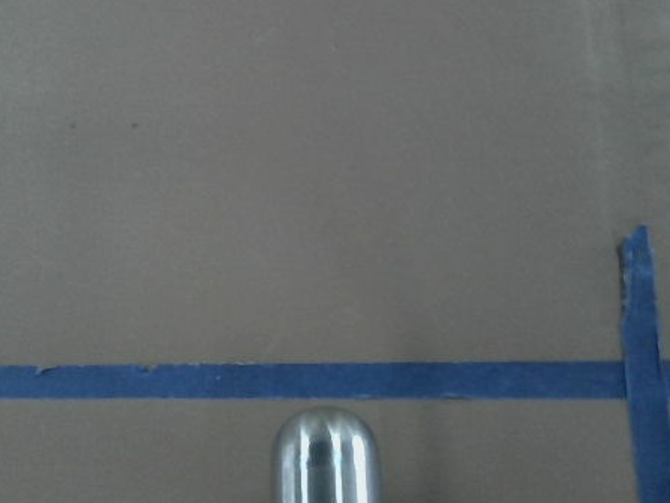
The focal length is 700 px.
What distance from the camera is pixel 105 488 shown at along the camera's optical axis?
0.626 feet

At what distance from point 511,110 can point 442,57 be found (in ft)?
0.088

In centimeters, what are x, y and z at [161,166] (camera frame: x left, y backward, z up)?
(5.5, -21.6, 2.7)

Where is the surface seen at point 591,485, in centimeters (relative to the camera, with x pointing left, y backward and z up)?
(-6.5, -18.1, -5.9)

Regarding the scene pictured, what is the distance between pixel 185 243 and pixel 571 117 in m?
0.119

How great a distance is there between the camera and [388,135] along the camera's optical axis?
21.2 cm

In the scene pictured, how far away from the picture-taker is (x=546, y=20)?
0.710 ft

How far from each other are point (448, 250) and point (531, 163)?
0.114ft

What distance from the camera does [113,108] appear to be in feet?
0.733

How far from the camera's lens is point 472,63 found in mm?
215

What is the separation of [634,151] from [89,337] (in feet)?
0.545

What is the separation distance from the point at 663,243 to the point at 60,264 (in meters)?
0.174

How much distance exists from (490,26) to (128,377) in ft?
0.499

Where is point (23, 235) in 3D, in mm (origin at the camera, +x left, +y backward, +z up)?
(99, -214, 5)

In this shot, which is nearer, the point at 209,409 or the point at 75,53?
the point at 209,409

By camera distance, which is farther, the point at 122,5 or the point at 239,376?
the point at 122,5

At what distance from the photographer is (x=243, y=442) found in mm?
191

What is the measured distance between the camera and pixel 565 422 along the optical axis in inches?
7.29

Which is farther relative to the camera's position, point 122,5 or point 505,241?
point 122,5

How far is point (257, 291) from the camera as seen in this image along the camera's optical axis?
0.202 meters

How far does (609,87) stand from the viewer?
209 millimetres
